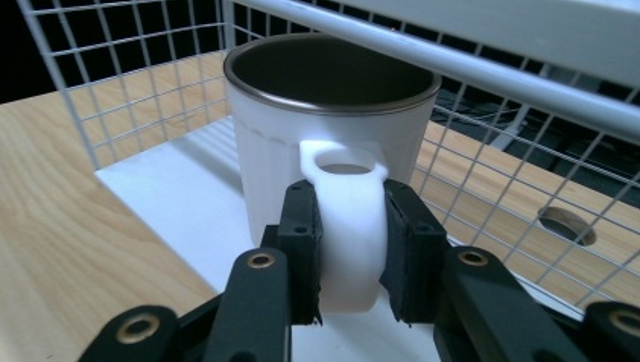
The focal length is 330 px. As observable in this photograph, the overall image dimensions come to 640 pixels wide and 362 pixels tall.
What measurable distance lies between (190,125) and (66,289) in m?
0.21

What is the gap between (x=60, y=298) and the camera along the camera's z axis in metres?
0.21

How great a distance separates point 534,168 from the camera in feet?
1.24

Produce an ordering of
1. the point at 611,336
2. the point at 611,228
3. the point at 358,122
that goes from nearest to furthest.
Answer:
1. the point at 611,336
2. the point at 358,122
3. the point at 611,228

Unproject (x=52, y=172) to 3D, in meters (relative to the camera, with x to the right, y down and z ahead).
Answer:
(-0.245, -0.008, 0.299)

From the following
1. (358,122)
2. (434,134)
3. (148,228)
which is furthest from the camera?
(434,134)

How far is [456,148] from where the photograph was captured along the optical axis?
0.40 metres

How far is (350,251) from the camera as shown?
0.268ft

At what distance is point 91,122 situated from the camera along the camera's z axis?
36.5 centimetres

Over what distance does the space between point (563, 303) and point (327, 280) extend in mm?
232

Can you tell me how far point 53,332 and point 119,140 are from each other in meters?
0.20

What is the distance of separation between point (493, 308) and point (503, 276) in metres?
0.01

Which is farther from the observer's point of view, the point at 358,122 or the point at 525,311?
the point at 358,122

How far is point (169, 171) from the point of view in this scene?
29.2 centimetres

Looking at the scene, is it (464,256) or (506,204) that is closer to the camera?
(464,256)

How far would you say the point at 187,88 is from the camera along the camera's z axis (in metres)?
0.45

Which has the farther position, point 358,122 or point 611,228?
point 611,228

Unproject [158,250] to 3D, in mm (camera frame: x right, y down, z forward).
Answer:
(-121, 52, 246)

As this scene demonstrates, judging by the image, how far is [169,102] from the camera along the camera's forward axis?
0.41 m

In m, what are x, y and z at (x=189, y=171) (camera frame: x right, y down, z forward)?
(-0.117, -0.009, 0.294)

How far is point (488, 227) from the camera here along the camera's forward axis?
0.973ft

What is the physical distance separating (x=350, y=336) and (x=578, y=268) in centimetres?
21.0
